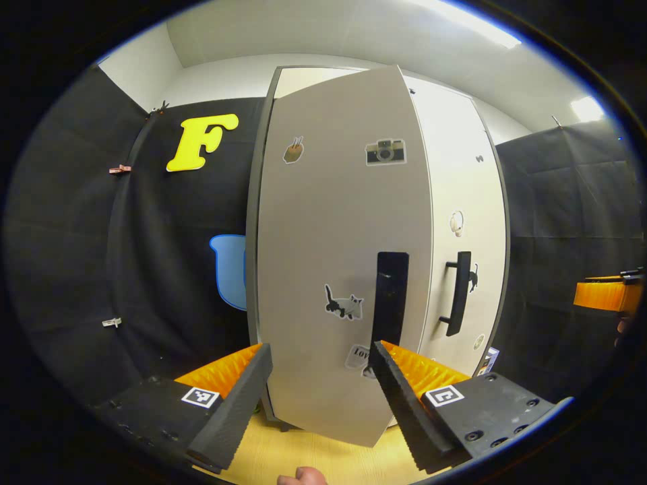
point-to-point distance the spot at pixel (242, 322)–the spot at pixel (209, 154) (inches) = 30.0
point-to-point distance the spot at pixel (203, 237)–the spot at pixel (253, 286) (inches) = 19.9
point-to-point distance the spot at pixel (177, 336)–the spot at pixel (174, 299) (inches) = 7.3
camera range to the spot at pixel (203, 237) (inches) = 27.8
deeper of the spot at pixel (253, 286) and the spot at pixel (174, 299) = spot at pixel (174, 299)
